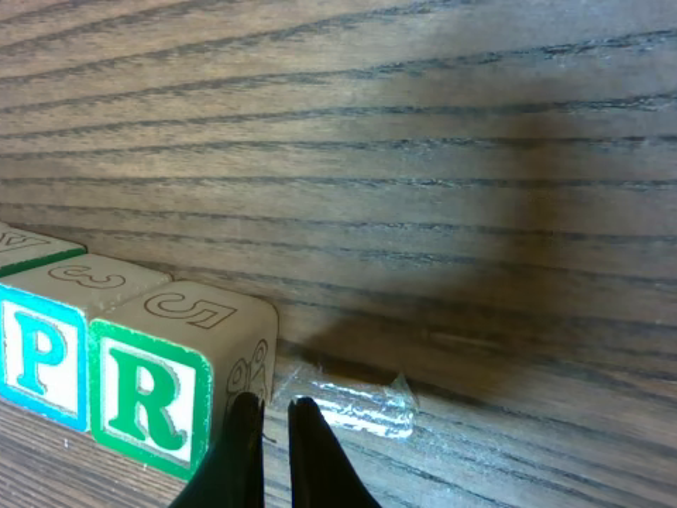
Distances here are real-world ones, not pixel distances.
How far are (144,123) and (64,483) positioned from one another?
0.128 m

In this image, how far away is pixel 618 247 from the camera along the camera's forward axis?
0.086m

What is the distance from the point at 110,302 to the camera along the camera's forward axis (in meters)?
0.093

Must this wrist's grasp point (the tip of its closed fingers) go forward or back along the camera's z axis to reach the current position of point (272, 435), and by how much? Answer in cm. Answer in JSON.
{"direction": "forward", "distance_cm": 2.3}

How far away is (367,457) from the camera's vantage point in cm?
11.1

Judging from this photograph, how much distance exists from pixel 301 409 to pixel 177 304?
0.037m

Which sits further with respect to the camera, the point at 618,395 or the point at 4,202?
the point at 4,202

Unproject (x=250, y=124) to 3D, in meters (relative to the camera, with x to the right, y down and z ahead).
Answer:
(-0.020, -0.029, 0.101)

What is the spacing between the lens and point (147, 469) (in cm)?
13.5

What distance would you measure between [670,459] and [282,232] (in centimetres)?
8.7

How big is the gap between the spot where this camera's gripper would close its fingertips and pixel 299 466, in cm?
2.7

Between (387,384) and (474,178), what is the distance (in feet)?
0.159

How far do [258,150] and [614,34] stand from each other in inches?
2.69

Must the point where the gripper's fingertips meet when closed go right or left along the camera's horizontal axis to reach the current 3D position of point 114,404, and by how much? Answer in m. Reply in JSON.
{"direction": "left", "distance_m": 0.036}

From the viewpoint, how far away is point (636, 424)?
9.2 cm

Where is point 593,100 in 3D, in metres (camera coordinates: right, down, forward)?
(0.043, -0.026, 0.083)

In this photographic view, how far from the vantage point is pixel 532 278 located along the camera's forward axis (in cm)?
9.2

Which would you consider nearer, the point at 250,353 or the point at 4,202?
the point at 250,353

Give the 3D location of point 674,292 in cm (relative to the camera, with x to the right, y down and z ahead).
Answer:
(5.8, 0.7, 8.6)

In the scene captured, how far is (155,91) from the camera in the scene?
0.348 ft

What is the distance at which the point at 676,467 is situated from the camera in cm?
9.2

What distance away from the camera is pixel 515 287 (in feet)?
0.305

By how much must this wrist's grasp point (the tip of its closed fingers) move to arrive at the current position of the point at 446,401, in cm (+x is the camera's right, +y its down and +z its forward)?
(3.3, -0.3, 0.7)

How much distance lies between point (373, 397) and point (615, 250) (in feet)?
0.187

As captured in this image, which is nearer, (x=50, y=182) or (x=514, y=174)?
(x=514, y=174)
